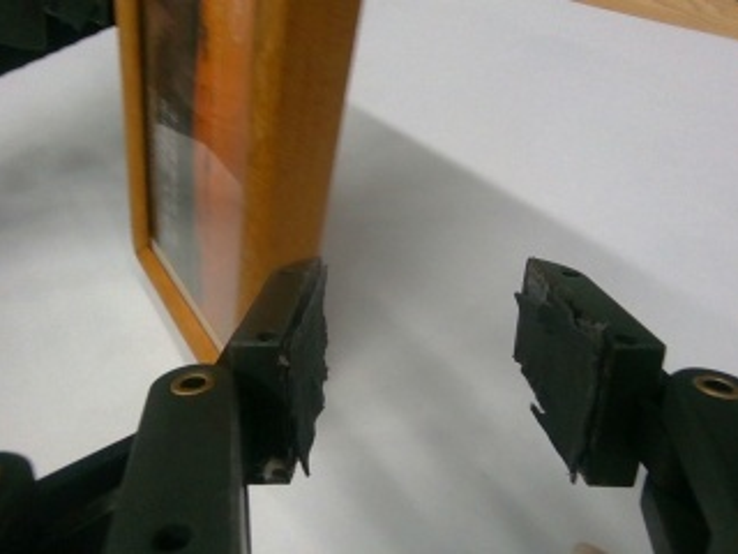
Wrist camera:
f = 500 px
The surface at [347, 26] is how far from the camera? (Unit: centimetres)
Estimated at 11.3 cm.

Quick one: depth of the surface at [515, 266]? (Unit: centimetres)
Looks like 21.2 cm.

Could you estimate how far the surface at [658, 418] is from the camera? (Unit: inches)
The camera is 2.7 in from the surface at [658, 418].

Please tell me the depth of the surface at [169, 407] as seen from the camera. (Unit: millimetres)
66 mm, roughly.

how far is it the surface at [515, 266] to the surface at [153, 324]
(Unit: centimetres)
Somewhere around 16.2 cm.

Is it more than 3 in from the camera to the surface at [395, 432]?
Yep.

